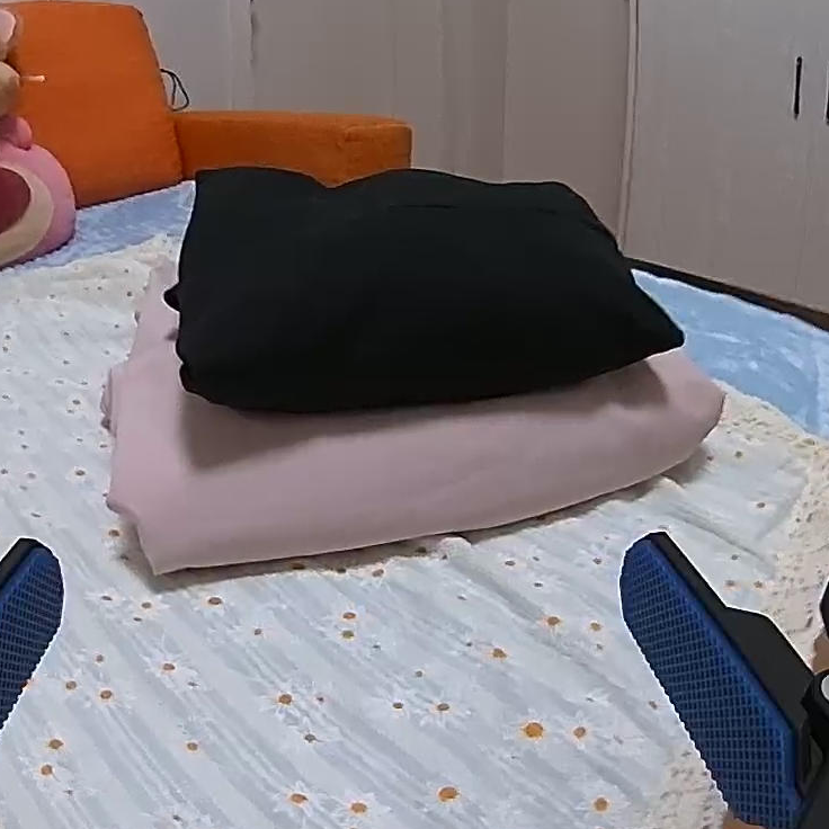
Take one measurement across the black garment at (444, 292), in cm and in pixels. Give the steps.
Actual span ≈ 22.0 cm
Endpoints: (173, 288), (647, 295)
Span in pixels = √((647 - 173)² + (295 - 288)²) = 474 px
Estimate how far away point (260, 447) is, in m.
0.28
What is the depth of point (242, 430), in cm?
29.1
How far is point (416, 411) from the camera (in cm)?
29.5
